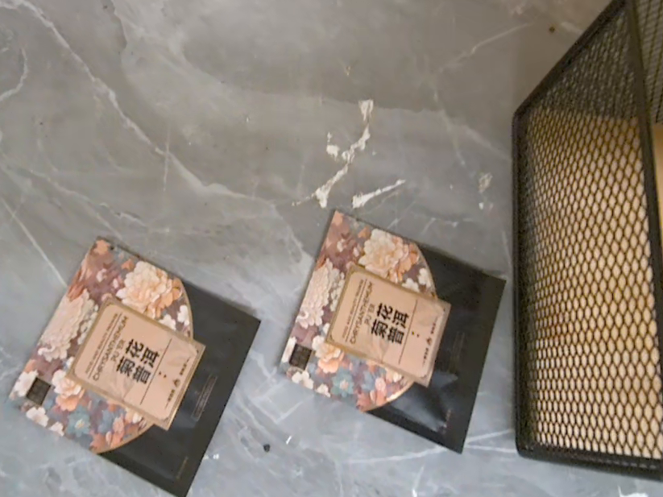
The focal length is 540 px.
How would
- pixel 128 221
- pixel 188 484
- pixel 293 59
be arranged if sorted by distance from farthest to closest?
pixel 293 59 → pixel 128 221 → pixel 188 484

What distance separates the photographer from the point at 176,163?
0.262 meters

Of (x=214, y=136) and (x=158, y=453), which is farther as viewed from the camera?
(x=214, y=136)

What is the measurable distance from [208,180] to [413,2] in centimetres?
14.9

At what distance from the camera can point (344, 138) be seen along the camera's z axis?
278mm

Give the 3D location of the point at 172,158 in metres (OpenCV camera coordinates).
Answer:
(-0.080, -0.043, 0.262)

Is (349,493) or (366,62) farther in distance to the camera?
(366,62)

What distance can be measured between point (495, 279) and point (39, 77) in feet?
0.806

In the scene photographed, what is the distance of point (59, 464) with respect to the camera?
22.5 cm

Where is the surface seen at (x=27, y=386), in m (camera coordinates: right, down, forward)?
(-0.134, 0.057, 0.227)

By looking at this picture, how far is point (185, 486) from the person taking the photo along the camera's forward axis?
0.228 m

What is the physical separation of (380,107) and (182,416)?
0.173 metres

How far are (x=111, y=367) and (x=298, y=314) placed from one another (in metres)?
0.087

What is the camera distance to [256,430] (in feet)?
0.788

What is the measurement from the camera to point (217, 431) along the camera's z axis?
0.779 feet

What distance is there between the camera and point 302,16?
290mm

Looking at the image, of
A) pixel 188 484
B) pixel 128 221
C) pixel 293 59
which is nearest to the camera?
pixel 188 484

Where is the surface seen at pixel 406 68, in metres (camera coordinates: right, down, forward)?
(0.039, -0.091, 0.292)

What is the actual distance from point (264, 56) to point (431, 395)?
0.587 feet

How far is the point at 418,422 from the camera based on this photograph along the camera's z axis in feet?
0.811

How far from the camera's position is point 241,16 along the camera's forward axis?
28.5cm

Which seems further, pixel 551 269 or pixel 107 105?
pixel 107 105

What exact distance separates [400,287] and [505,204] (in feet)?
0.231
